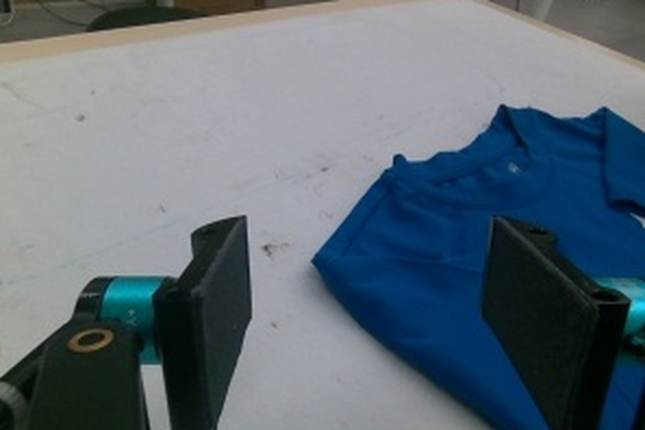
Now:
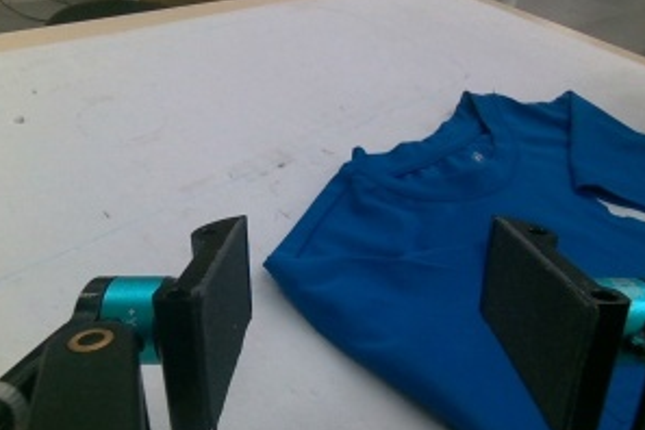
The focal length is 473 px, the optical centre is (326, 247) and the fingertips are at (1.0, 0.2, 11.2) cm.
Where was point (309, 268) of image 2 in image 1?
[353, 266]
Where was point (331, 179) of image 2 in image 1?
[372, 184]
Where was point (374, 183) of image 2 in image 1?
[414, 189]
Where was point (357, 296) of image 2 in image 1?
[399, 295]
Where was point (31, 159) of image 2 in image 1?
[92, 155]
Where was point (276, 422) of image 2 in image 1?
[324, 408]
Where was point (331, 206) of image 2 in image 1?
[373, 209]
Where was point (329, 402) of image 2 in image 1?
[373, 393]
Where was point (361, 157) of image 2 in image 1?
[402, 164]
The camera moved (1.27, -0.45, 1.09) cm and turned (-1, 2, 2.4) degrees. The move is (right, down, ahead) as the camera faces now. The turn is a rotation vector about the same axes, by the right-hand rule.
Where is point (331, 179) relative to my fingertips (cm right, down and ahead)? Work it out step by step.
In image 1: (372, 184)
Lens distortion: small
With the camera's turn undone = (372, 184) rotated by (1, -2, -2.4) degrees = (353, 174)
Shift in x = 353 - 331 = 22 px
Pixels from centre = 353 - 326 = 27 px
Depth = (focal length * move right - pixels from centre * move ahead) / shift = (473 * 1.27 - 27 * 1.09) / 22 = (600.71 - 29.43) / 22 = 571.28 / 22 = 26.0 cm
Right of the camera = (x - centre x) * depth / focal length = (331 - 326) * 26.0 / 473 = 0.3 cm
Down from the camera = (y - centre y) * depth / focal length = (179 - 247) * 26.0 / 473 = -3.7 cm
From the fingertips = (right, down, depth) - fingertips = (0.3, -3.7, 26.0) - (1.0, 0.2, 11.2) = (-0.7, -3.9, 14.8) cm
Would the fingertips close on that exact spot? no
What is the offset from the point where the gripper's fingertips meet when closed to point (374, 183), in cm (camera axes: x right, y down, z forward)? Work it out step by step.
In image 1: (414, 189)
Lens distortion: small
With the camera's turn undone = (414, 189) rotated by (1, -2, -2.4) degrees = (395, 178)
Shift in x = 395 - 374 = 21 px
Pixels from centre = 395 - 326 = 69 px
Depth = (focal length * move right - pixels from centre * move ahead) / shift = (473 * 1.27 - 69 * 1.09) / 21 = (600.71 - 75.21) / 21 = 525.5 / 21 = 25.0 cm
Right of the camera = (x - centre x) * depth / focal length = (374 - 326) * 25.0 / 473 = 2.5 cm
Down from the camera = (y - centre y) * depth / focal length = (183 - 247) * 25.0 / 473 = -3.4 cm
From the fingertips = (right, down, depth) - fingertips = (2.5, -3.4, 25.0) - (1.0, 0.2, 11.2) = (1.5, -3.6, 13.8) cm
Would the fingertips close on that exact spot? no
